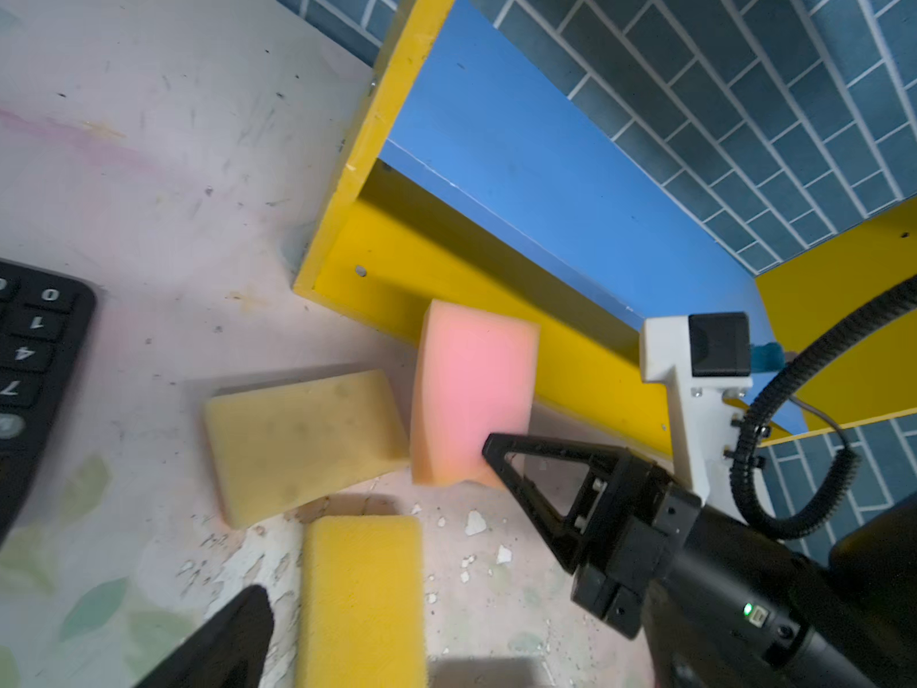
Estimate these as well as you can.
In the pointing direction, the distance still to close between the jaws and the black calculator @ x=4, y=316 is 11.9 cm.
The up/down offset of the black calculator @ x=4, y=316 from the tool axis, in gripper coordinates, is 2.9 cm up.
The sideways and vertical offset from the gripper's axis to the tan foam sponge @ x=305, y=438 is 8.9 cm to the left and 5.1 cm down.
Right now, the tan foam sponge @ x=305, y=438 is 17.1 cm from the gripper tips.
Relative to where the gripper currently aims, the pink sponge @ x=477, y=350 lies 1.6 cm to the right and 0.1 cm up.
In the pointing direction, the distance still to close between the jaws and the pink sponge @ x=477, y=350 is 14.1 cm.
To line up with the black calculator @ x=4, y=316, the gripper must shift left.
